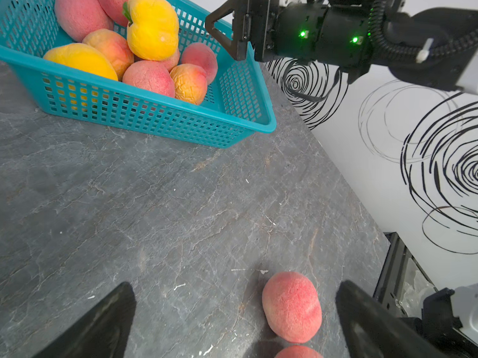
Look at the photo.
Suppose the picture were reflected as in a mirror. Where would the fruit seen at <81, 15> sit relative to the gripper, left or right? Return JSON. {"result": "right"}
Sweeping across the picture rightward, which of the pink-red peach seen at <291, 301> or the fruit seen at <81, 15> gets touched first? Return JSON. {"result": "the fruit"}
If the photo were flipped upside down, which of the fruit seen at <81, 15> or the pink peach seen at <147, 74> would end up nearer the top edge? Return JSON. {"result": "the pink peach"}
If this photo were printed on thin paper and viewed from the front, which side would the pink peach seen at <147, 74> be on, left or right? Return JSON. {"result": "left"}
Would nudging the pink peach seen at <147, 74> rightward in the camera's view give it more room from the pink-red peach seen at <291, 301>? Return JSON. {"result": "no"}
